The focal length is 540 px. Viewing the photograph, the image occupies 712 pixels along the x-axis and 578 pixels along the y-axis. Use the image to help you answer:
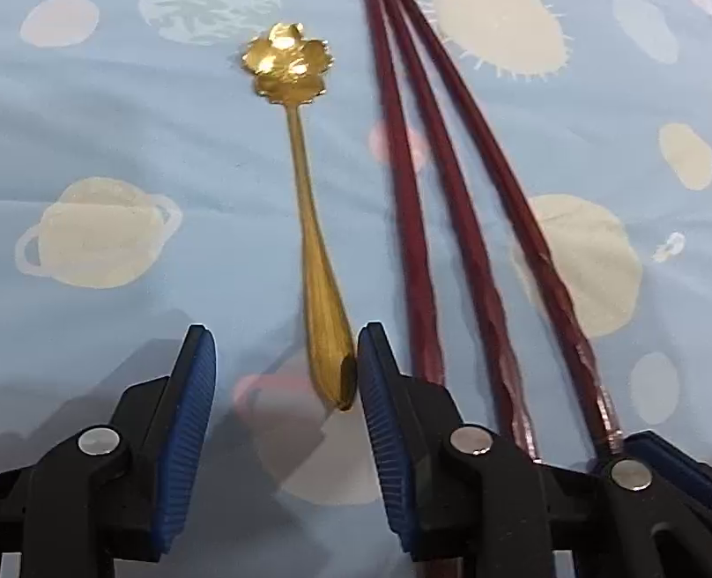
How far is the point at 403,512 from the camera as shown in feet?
0.260

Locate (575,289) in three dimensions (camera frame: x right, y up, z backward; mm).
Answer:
(71, -2, -165)

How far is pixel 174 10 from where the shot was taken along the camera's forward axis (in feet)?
0.545

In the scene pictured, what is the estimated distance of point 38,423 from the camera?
0.373 ft

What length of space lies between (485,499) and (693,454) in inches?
5.26

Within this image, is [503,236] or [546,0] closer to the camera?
[503,236]

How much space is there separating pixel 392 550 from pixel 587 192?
0.440 feet

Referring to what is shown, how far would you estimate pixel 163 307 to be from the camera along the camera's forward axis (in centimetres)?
13.2

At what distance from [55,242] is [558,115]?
0.179 metres

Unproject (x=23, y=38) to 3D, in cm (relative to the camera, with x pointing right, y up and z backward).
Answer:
(-11.5, 8.4, -14.7)

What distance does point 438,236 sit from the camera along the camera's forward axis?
0.159m

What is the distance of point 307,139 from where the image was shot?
0.525 ft

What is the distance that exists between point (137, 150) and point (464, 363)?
0.111m

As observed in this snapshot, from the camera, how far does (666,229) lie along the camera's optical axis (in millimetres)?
185

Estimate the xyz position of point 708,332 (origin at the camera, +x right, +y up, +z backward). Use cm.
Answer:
(13.4, -2.2, -17.4)

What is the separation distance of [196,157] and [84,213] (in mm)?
37

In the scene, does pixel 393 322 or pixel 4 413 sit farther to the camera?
pixel 393 322

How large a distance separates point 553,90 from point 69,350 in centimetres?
19.2

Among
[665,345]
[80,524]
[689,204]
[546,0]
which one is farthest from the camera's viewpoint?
[546,0]

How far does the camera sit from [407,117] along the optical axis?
6.78 inches

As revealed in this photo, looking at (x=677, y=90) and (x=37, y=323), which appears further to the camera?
(x=677, y=90)

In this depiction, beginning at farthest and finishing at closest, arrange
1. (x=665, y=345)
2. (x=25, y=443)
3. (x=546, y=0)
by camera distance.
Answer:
(x=546, y=0), (x=665, y=345), (x=25, y=443)

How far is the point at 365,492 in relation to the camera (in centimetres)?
12.9
